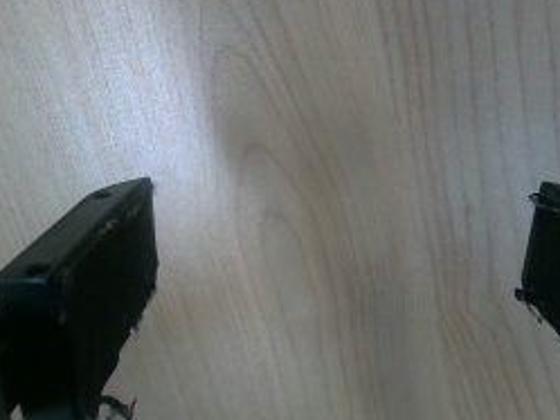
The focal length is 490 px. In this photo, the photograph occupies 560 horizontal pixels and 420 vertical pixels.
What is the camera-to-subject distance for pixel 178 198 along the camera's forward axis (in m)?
0.152

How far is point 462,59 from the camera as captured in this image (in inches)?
5.47

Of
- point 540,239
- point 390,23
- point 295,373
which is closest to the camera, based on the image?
point 540,239

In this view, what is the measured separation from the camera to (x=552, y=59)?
0.455 ft

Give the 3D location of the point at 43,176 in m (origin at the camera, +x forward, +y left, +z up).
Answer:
(0.151, 0.072, 0.010)

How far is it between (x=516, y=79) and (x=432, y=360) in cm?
9.6

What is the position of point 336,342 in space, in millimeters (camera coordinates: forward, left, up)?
(167, -19, -45)

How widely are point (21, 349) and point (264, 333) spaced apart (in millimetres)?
106

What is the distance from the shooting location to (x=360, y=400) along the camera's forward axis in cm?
17.3

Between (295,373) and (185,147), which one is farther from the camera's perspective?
(295,373)

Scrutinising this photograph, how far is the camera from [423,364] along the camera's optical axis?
0.555ft

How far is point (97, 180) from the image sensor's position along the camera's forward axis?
15.1 cm

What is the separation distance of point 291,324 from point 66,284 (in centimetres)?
10.8

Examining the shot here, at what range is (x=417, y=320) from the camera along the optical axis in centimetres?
16.4

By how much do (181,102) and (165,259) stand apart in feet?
0.165

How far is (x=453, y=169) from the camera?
14.9 centimetres

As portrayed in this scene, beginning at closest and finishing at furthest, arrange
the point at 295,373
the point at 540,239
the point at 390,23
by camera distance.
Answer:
the point at 540,239, the point at 390,23, the point at 295,373

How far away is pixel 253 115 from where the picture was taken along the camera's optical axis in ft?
0.474

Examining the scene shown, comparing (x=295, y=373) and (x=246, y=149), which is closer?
(x=246, y=149)

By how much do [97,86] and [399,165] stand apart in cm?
9.3

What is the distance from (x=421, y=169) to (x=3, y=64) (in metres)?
0.127

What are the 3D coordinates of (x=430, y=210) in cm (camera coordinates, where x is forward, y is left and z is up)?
(15.3, -4.7, 0.0)
